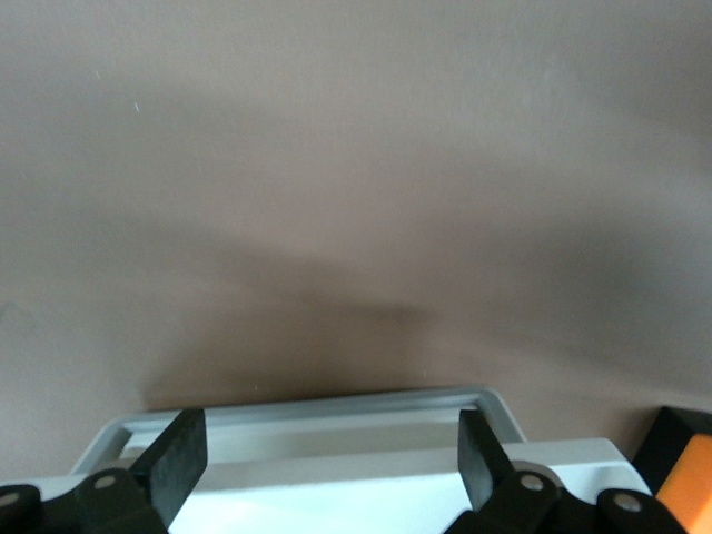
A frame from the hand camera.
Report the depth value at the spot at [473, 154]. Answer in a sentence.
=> Judging by eye, the spot at [473, 154] is 10.2 inches from the camera.
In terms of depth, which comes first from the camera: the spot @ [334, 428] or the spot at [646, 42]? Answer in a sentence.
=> Looking at the spot @ [334, 428] and the spot at [646, 42], what sits nearer the lens is the spot at [646, 42].
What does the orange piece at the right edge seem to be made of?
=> Plastic or foam
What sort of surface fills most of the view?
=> A plain, smooth greyish-beige surface
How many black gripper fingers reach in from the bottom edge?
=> Two
